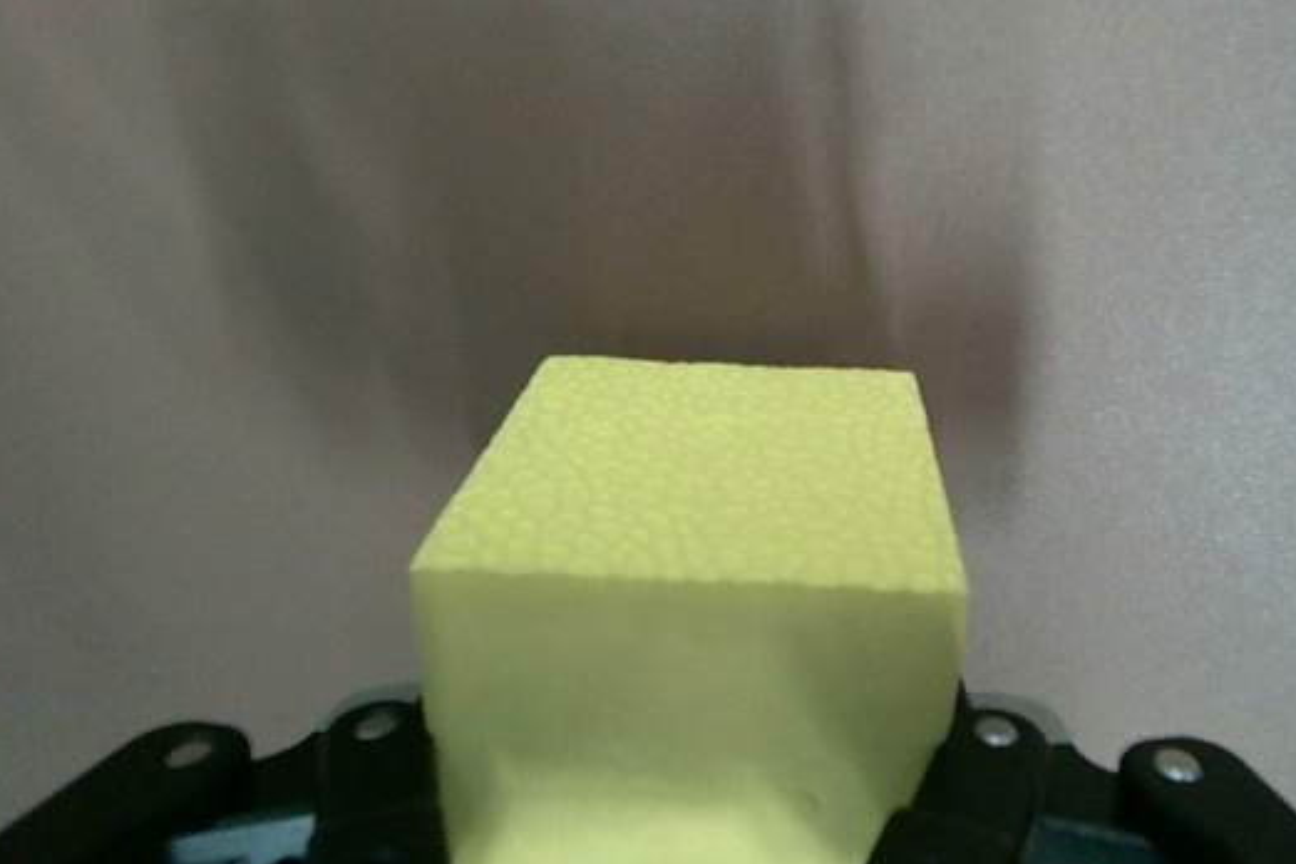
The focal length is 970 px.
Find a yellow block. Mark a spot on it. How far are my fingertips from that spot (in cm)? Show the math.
Where the fingertips would meet: at (714, 670), depth ≈ 16.4 cm
Yellow block: at (693, 579), depth ≈ 10.3 cm
Ahead = object depth - fingertip depth = 10.3 - 16.4 = -6.1 cm
Right of the fingertips ≈ 0.2 cm
Down from the fingertips ≈ -3.3 cm
Distance = sqrt(ahead^2 + right^2 + down^2) = sqrt((-6.1)^2 + 0.2^2 + (-3.3)^2) = 6.9 cm
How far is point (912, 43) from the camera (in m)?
0.149
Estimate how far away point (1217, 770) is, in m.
0.104
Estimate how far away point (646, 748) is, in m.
0.108
